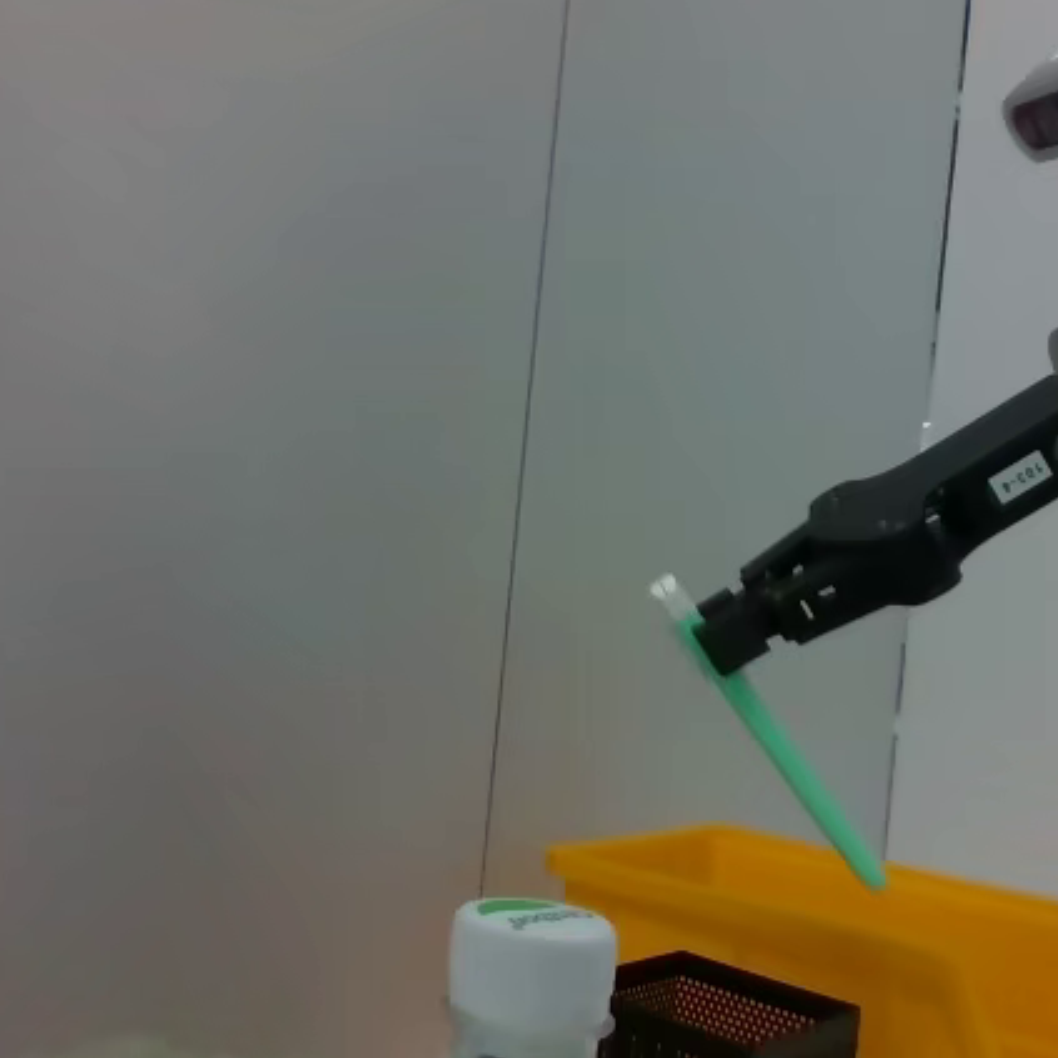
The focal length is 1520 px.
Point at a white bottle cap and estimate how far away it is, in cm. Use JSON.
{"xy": [531, 959], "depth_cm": 28.2}
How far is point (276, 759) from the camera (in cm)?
61.2
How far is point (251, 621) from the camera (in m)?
0.596
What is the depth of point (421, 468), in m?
0.660
